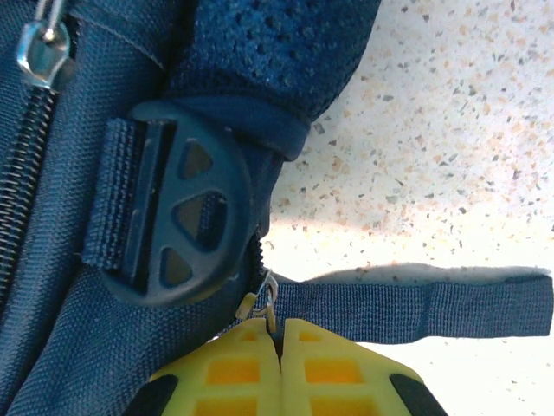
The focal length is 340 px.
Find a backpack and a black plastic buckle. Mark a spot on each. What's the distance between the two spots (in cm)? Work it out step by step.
Backpack: at (154, 116), depth ≈ 7.1 cm
Black plastic buckle: at (143, 282), depth ≈ 7.2 cm
Gap across the image ≈ 3.5 cm
Depth gap = 7.2 − 7.1 = 0.1 cm
Straight-line distance = √(gap across the image² + depth gap²) = √(3.5² + 0.1²) = 3.5 cm
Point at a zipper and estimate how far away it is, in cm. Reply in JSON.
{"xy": [45, 48], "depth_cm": 7.7}
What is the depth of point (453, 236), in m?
0.133
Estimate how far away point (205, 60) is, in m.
0.077
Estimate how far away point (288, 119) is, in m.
0.079
